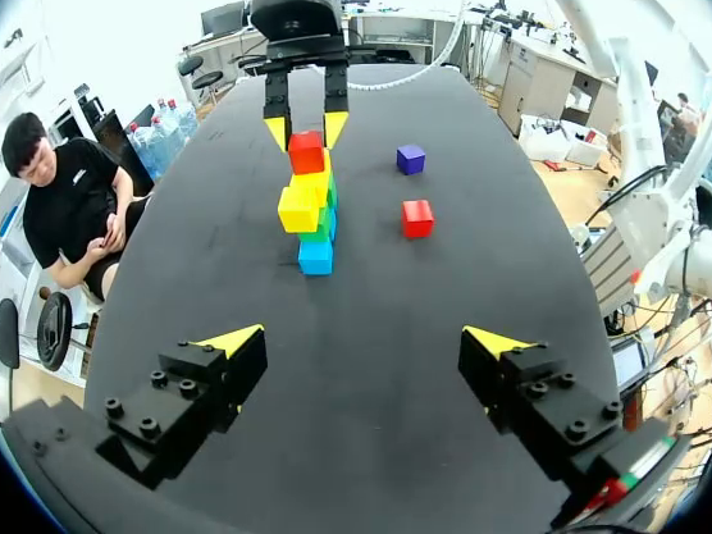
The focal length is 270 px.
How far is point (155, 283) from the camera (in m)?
0.279
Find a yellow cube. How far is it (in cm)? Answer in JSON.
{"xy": [296, 204], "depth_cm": 23.0}
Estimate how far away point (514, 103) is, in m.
1.712
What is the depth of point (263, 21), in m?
0.154
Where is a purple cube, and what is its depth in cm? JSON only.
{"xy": [410, 155], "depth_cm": 36.0}
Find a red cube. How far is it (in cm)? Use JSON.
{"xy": [416, 213], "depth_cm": 29.5}
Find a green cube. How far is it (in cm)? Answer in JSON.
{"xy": [319, 236], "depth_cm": 26.6}
